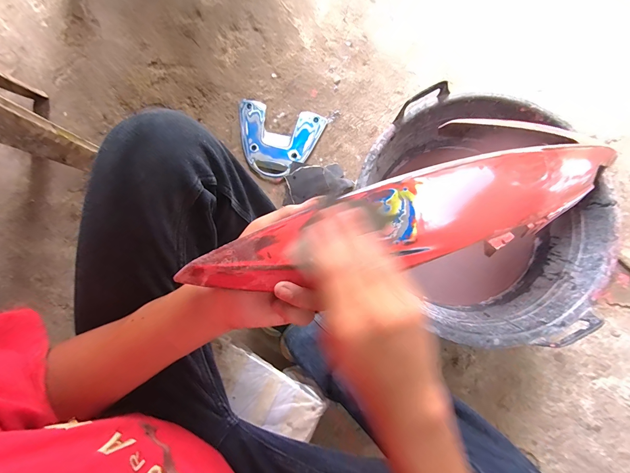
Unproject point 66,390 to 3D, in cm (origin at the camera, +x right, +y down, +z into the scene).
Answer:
(-22.4, 13.9, 27.3)

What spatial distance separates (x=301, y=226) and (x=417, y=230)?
4.27 inches

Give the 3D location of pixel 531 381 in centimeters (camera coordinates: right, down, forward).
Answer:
(48.5, 32.7, 68.2)

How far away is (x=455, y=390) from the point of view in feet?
2.20

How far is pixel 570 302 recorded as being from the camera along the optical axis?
0.54 m

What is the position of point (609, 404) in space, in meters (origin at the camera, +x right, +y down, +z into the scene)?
(0.652, 0.372, 0.674)

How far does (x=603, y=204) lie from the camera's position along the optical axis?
566 mm

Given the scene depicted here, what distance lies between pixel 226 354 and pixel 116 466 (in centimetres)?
29.8

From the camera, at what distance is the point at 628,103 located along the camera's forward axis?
0.80m

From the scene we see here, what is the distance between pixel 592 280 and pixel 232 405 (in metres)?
0.67

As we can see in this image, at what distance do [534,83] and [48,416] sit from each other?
111.5cm

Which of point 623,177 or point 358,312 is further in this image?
point 623,177

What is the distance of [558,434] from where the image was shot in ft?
2.18

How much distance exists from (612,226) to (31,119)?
935 mm

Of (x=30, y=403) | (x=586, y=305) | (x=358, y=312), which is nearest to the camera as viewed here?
(x=358, y=312)

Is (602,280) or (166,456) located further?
(602,280)

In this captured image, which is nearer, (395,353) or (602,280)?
(395,353)

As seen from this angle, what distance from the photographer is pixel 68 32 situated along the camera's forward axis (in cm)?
80.1

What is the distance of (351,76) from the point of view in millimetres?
798

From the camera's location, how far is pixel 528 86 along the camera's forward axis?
2.606ft

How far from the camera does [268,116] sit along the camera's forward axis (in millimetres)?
754

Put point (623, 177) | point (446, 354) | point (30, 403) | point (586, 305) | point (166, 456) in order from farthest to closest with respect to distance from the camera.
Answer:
point (623, 177)
point (446, 354)
point (586, 305)
point (166, 456)
point (30, 403)

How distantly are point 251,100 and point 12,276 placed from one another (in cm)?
69.4
